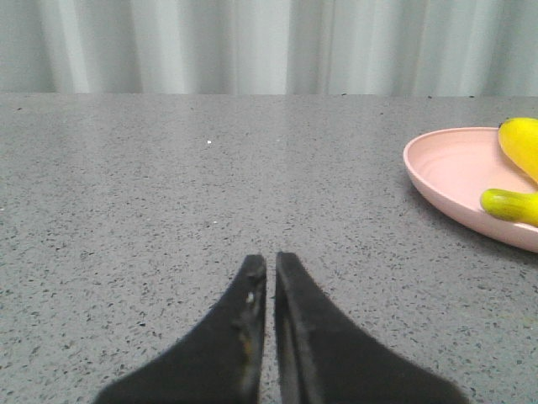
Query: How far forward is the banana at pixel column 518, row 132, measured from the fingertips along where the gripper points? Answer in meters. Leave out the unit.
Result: 0.250
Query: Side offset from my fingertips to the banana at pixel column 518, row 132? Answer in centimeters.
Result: 21.6 to the right
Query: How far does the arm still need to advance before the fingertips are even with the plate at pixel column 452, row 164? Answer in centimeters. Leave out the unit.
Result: 25.6
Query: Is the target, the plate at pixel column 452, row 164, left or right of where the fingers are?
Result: right
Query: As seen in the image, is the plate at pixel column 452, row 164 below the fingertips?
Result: no
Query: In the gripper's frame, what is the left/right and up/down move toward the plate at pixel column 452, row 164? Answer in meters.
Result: 0.167 to the right, 0.041 down
